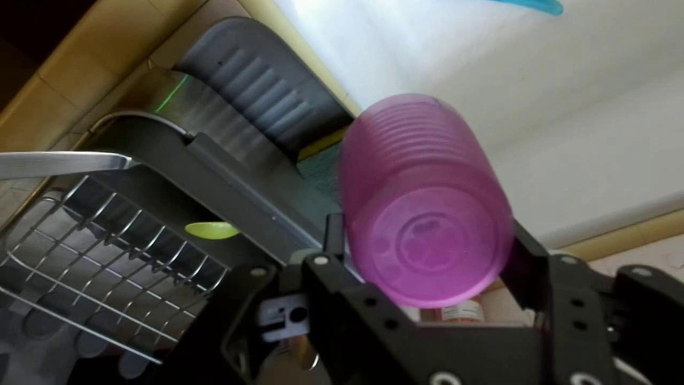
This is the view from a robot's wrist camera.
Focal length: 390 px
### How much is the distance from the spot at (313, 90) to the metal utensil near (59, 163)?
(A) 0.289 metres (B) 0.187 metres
B

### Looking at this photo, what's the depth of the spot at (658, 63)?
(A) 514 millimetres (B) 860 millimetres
A

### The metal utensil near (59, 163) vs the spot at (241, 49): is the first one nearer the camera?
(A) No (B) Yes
B

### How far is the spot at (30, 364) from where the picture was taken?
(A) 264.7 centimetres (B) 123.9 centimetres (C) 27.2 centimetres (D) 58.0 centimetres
D

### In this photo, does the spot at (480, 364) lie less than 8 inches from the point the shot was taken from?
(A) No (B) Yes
B

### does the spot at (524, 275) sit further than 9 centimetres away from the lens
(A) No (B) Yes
B

